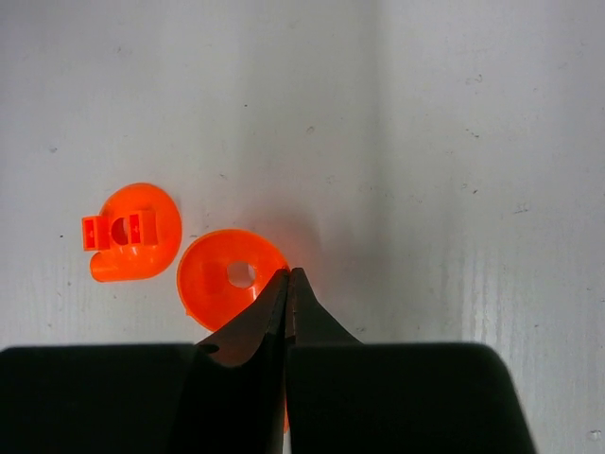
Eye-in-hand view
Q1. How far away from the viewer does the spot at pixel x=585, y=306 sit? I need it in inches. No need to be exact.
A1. 6 in

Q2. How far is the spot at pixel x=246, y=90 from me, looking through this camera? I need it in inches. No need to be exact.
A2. 7 in

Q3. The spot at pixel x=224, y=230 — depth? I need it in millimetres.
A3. 162 mm

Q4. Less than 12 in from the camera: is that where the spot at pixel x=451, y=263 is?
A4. yes

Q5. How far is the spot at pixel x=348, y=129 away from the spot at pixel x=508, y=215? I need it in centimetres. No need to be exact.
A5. 7 cm

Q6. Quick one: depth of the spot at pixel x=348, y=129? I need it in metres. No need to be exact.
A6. 0.16 m

